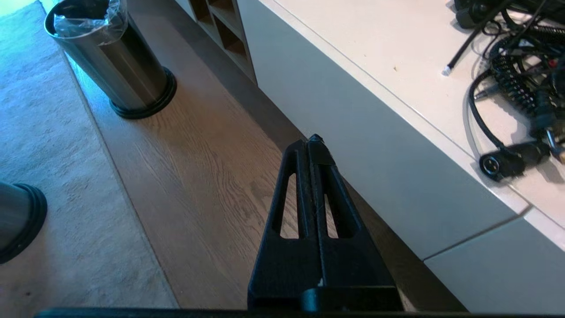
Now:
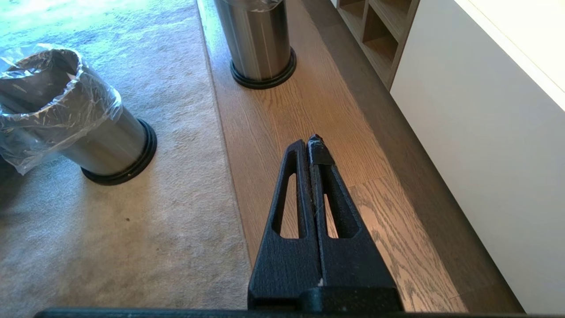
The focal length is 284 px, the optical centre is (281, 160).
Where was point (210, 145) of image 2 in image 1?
[105, 187]
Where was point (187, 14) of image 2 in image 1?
[53, 62]
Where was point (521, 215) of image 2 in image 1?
[367, 162]
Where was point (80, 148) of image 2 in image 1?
out of view
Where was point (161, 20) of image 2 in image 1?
[24, 74]
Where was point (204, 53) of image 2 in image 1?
[80, 97]
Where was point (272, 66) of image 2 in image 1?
[152, 92]
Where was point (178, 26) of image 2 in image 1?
[46, 76]
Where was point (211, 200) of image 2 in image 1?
[117, 241]
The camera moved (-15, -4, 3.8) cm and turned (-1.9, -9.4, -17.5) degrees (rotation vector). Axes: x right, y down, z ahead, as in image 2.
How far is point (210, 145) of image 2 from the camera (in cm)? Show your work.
Match in image 1: (105, 187)
Lens distortion: small
Without the rotation = (105, 187) rotated by (1.9, 9.4, 17.5) degrees = (165, 133)
Disparity in x = 165 − 210 = -45 px
Pixels from centre = 165 − 281 = -116 px
Depth = (focal length × move right − pixels from centre × move ahead) / disparity = (284 × (-15) − (-116) × 3.8) / (-45) = (-4260 − (-440.8)) / (-45) = -3819.2 / (-45) = 84.9 cm
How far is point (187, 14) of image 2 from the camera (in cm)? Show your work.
Match in image 1: (53, 62)
Lens distortion: small
Without the rotation = (53, 62) rotated by (1.9, 9.4, 17.5) degrees = (154, 9)
Disparity in x = 154 − 187 = -33 px
Pixels from centre = 154 − 281 = -127 px
Depth = (focal length × move right − pixels from centre × move ahead) / disparity = (284 × (-15) − (-127) × 3.8) / (-33) = (-4260 − (-482.6)) / (-33) = -3777.4 / (-33) = 114.5 cm
